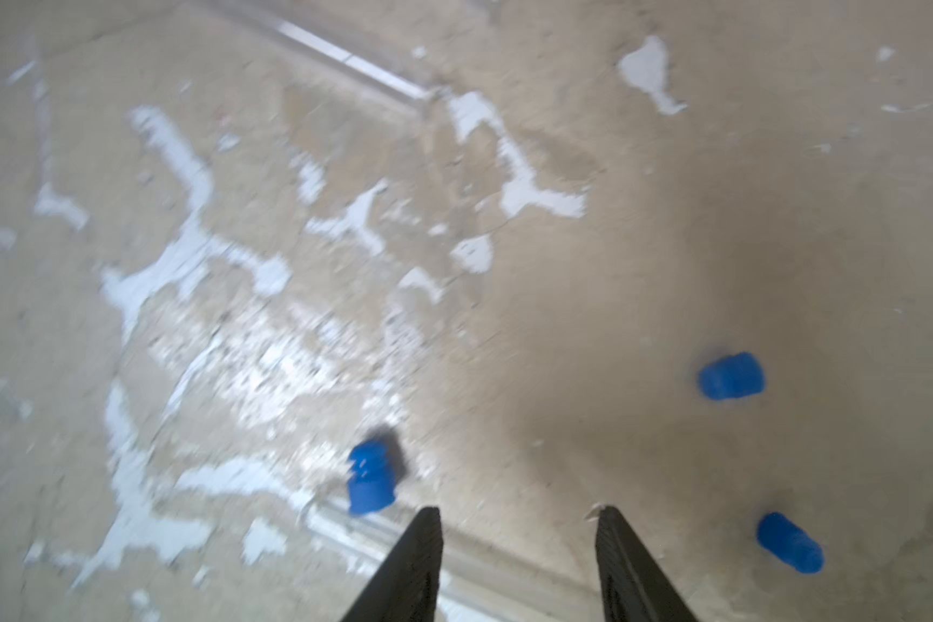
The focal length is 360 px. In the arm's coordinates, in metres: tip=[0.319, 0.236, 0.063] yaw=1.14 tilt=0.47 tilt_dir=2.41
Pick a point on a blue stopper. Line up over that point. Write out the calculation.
Blue stopper: pixel (783, 538)
Spot straight below the gripper: (499, 456)
Gap right in the picture: about 0.120 m
Gap up in the picture: about -0.034 m
Picture right, in the arm's axes = (cos(yaw), sin(yaw)) = (cos(1.14), sin(1.14)) = (0.418, 0.909)
Picture up, in the arm's axes = (-sin(yaw), cos(yaw)) = (-0.909, 0.418)
Move = gap right * picture right + gap up * picture up = 0.120 * (0.418, 0.909) + (-0.034) * (-0.909, 0.418) = (0.081, 0.095) m
New position = tip + move = (0.319, 0.236) + (0.081, 0.095) = (0.400, 0.331) m
Distance to move = sqrt(0.081^2 + 0.095^2) = 0.125 m
Already lined up (within 0.02 m)? 0.125 >= 0.02, so no
